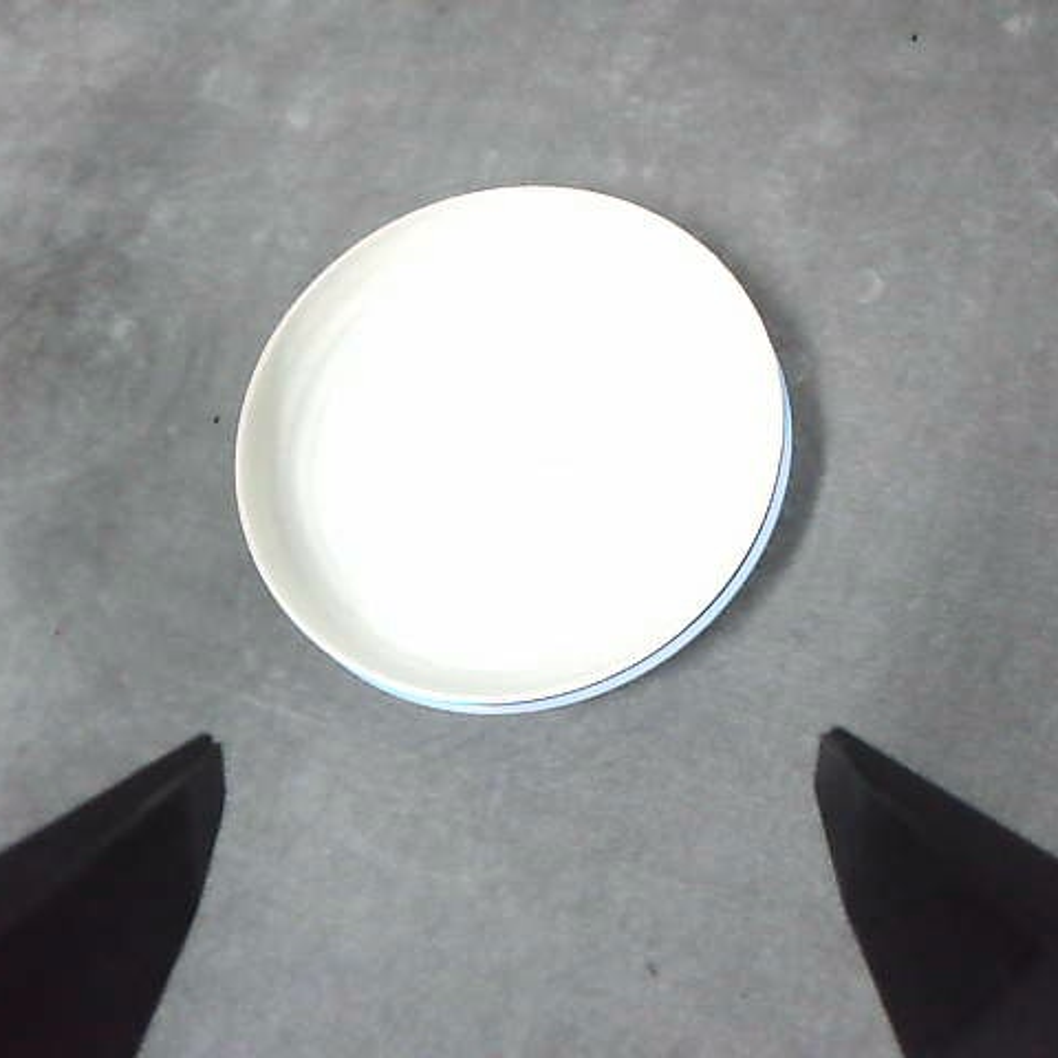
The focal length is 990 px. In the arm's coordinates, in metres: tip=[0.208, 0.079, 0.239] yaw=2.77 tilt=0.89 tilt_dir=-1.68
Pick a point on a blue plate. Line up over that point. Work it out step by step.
Blue plate: pixel (779, 474)
Where the gripper would land: (727, 931)
Error right in the picture ≈ 0.033 m
Error up in the picture ≈ 0.139 m
Picture right, in the arm's axes = (cos(yaw), sin(yaw)) = (cos(2.77), sin(2.77)) = (-0.932, 0.363)
Picture up, in the arm's axes = (-sin(yaw), cos(yaw)) = (-0.363, -0.932)
Move = error right · picture right + error up · picture up = 0.033 · (-0.932, 0.363) + 0.139 · (-0.363, -0.932) = (-0.081, -0.118) m
Target = tip + move = (0.208, 0.079) + (-0.081, -0.118) = (0.127, -0.039) m
Length of the move = √((-0.081)² + (-0.118)²) = 0.143 m
Lined up to begin with (within 0.02 m)? 0.143 ≥ 0.02, so no
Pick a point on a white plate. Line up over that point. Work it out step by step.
White plate: pixel (508, 441)
Where the gripper would land: (727, 931)
Error right in the picture ≈ -0.068 m
Error up in the picture ≈ 0.177 m
Picture right, in the arm's axes = (cos(yaw), sin(yaw)) = (cos(2.77), sin(2.77)) = (-0.932, 0.363)
Picture up, in the arm's axes = (-sin(yaw), cos(yaw)) = (-0.363, -0.932)
Move = error right · picture right + error up · picture up = -0.068 · (-0.932, 0.363) + 0.177 · (-0.363, -0.932) = (-0.001, -0.190) m
Target = tip + move = (0.208, 0.079) + (-0.001, -0.190) = (0.207, -0.111) m
Length of the move = √((-0.001)² + (-0.190)²) = 0.190 m
Lined up to begin with (within 0.02 m)? 0.190 ≥ 0.02, so no
